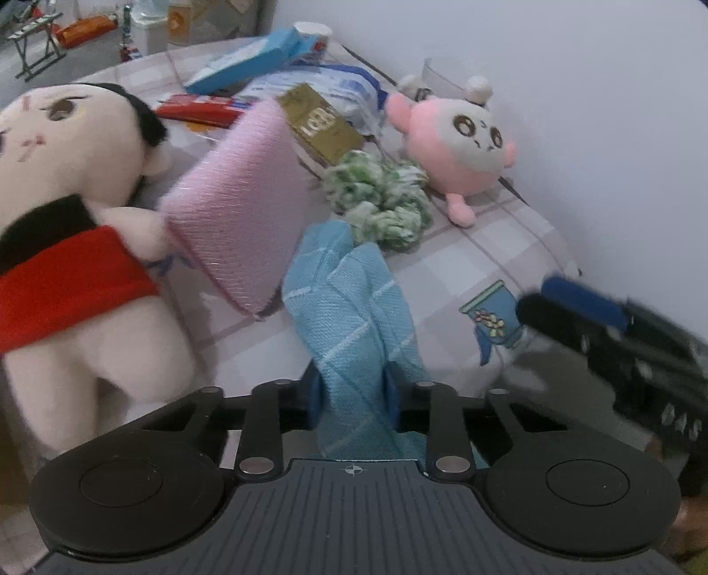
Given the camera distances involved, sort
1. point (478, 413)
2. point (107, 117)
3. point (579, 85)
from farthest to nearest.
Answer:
point (579, 85), point (107, 117), point (478, 413)

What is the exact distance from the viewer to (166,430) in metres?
0.076

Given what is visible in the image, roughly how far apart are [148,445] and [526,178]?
15.06 inches

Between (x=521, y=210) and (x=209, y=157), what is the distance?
28.0 cm

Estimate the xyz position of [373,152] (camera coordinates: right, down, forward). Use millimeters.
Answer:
(16, -126, 282)

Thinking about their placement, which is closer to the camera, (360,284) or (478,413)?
(478,413)

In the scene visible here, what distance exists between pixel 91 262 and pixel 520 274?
0.273m

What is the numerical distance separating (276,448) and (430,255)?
18.9 centimetres

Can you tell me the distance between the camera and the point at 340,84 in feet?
0.820

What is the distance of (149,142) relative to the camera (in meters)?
0.150

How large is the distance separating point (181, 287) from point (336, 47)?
0.419m

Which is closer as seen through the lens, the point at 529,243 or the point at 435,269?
the point at 435,269

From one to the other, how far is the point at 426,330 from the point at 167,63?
1.358ft

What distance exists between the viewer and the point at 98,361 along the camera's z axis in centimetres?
11.3

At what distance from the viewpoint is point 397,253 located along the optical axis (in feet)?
0.744

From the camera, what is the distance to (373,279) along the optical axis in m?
0.161

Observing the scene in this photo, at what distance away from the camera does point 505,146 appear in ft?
0.790

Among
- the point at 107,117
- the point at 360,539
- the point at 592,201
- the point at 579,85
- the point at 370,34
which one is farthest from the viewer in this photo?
the point at 370,34

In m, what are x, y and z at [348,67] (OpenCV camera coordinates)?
(-0.007, -0.222, 0.274)

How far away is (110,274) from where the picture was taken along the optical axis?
4.49 inches

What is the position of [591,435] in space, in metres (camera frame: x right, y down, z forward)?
(0.060, 0.036, 0.063)

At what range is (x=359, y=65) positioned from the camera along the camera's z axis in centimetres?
37.6

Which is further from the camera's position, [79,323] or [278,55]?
[278,55]
